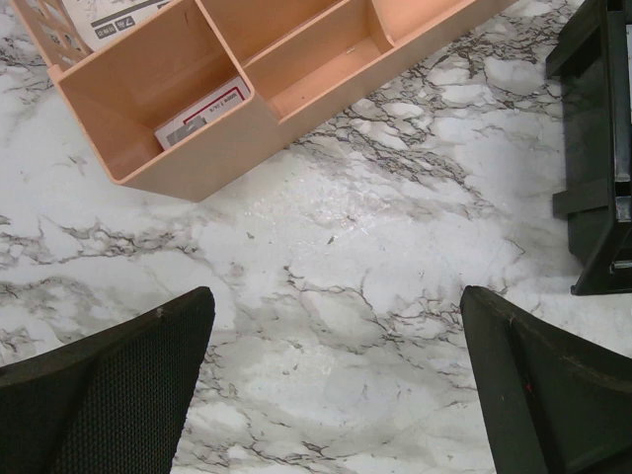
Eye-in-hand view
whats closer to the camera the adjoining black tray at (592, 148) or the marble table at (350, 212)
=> adjoining black tray
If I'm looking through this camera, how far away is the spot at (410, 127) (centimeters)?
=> 28
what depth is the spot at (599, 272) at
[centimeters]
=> 22
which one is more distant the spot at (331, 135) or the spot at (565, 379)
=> spot at (331, 135)
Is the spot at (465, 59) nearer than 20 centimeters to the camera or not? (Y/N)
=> N
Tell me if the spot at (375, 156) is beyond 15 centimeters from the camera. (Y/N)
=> Y
